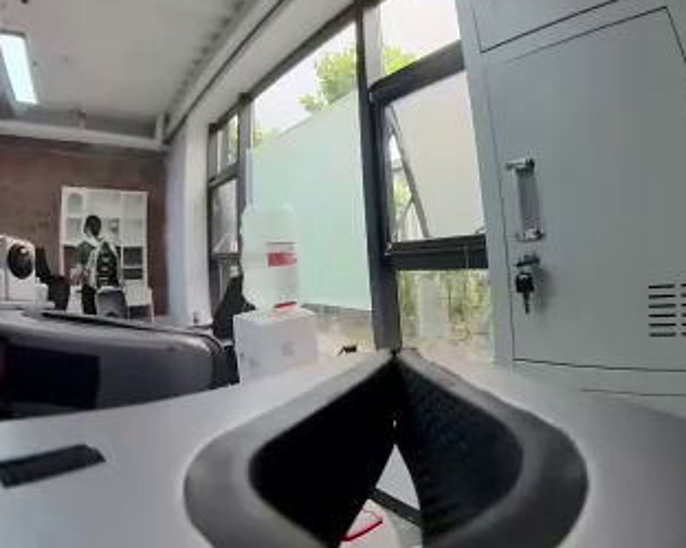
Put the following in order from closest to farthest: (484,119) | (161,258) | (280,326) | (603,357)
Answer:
1. (603,357)
2. (484,119)
3. (280,326)
4. (161,258)

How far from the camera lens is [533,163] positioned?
35.7 cm

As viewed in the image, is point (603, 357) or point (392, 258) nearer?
point (603, 357)

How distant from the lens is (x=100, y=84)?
2.777 meters

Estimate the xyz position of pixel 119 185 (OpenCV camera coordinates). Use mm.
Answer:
(-2726, -906, 3673)

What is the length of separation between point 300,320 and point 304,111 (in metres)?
1.445

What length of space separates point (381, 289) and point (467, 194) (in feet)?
1.992

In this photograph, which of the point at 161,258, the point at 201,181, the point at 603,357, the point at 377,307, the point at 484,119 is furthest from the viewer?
the point at 161,258

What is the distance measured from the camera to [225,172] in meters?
3.175

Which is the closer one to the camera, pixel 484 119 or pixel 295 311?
pixel 484 119

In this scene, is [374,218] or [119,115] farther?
[119,115]

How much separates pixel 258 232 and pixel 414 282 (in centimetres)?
77.1

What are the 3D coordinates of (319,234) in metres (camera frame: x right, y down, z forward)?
(-0.145, -0.240, 2.077)

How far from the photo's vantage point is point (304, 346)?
1519 millimetres

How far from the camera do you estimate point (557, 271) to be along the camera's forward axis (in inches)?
14.12

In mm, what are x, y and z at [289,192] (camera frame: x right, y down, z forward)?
(-390, -559, 2318)

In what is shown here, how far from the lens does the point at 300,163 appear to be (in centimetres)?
217.8

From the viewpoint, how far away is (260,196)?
8.764ft

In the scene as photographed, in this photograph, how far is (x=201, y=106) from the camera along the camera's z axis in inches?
118.40

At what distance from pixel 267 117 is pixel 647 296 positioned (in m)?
2.812

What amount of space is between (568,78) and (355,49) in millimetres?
1732

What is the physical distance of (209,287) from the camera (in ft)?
11.841

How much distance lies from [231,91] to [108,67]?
1251 millimetres
